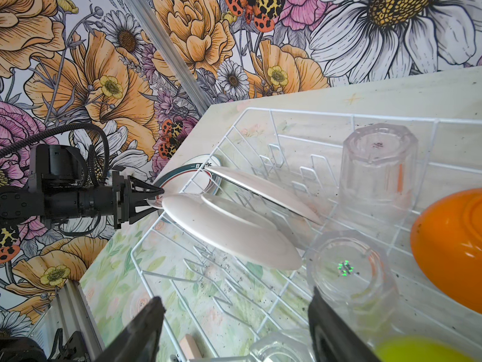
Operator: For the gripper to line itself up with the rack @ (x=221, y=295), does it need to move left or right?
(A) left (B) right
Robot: (A) left
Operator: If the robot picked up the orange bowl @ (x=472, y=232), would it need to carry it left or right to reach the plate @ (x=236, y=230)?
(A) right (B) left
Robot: (B) left
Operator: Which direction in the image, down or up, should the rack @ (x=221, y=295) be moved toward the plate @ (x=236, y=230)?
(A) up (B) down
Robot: (A) up
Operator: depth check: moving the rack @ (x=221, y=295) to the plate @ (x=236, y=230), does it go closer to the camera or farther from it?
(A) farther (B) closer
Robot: (B) closer
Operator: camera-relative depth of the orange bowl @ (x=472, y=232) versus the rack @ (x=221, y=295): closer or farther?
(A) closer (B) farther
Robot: (A) closer
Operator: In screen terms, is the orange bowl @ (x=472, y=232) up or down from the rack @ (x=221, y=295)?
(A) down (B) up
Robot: (B) up
